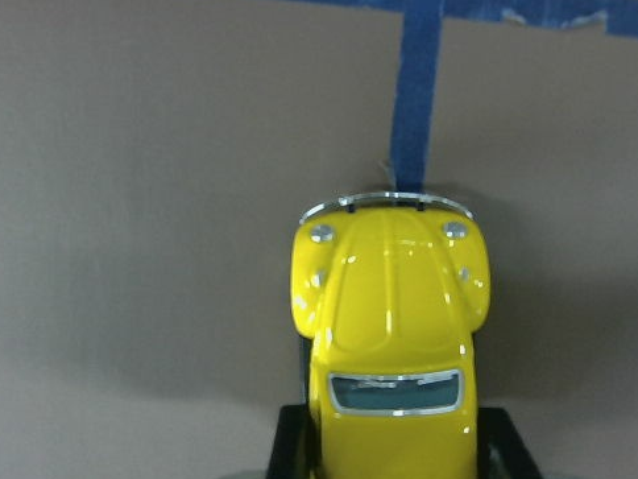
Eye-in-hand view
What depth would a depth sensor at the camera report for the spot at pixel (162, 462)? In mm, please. About 178 millimetres.
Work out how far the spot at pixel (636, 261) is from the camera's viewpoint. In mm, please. About 165 millimetres.
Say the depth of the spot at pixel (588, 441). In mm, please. About 175 millimetres.
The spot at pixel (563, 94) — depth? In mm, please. About 157 millimetres.
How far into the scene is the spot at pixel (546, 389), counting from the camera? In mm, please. About 172 millimetres.
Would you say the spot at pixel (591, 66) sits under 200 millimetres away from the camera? Yep.
